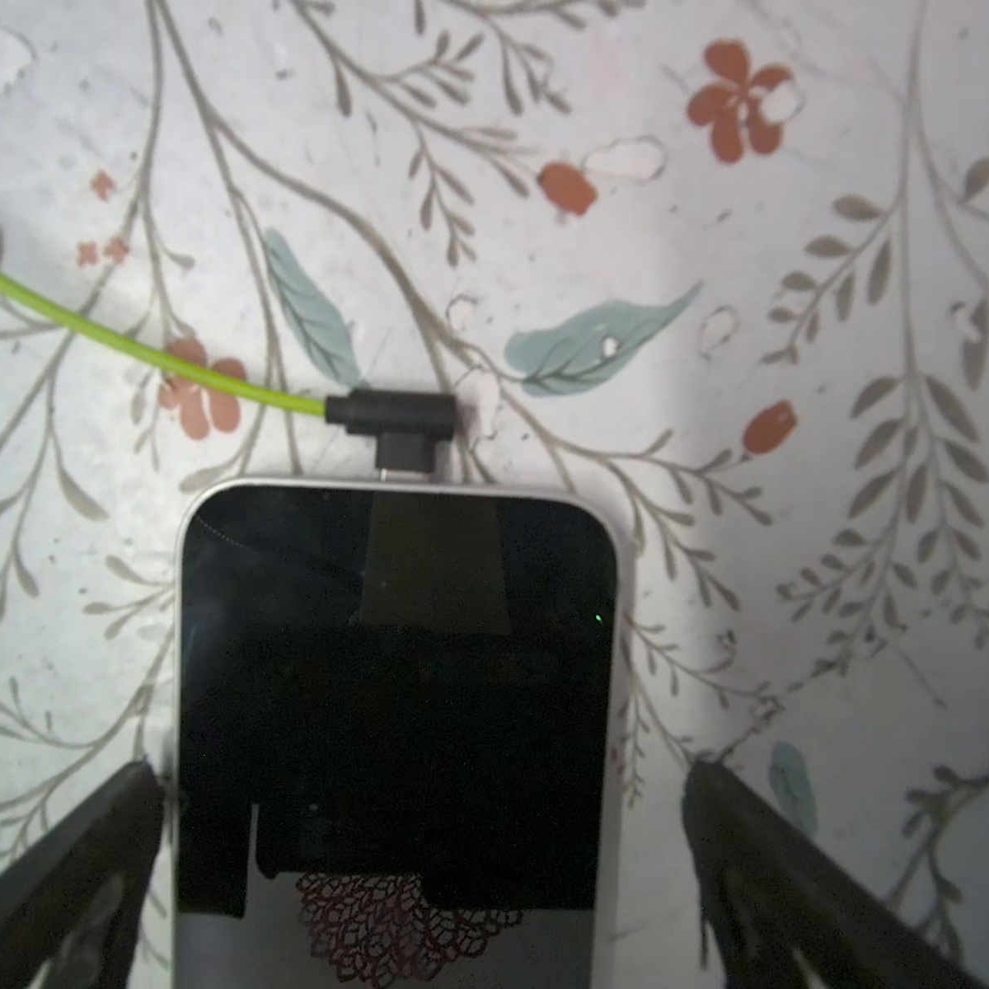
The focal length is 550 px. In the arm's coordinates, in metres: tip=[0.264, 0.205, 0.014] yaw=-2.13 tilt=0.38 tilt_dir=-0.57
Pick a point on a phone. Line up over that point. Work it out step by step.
Phone: at (395, 729)
Going straight down, the gripper lands at: (428, 794)
Offset right in the picture ~ -0.006 m
Offset up in the picture ~ 0.012 m
Picture right, in the arm's axes = (cos(yaw), sin(yaw)) = (cos(-2.13), sin(-2.13)) = (-0.531, -0.848)
Picture up, in the arm's axes = (-sin(yaw), cos(yaw)) = (0.848, -0.531)
Move = offset right * picture right + offset up * picture up = -0.006 * (-0.531, -0.848) + 0.012 * (0.848, -0.531) = (0.013, -0.001) m
Target = tip + move = (0.264, 0.205) + (0.013, -0.001) = (0.277, 0.204) m
Distance to move = sqrt(0.013**2 + (-0.001)**2) = 0.013 m
Already lined up (within 0.02 m)? 0.013 < 0.02, so yes
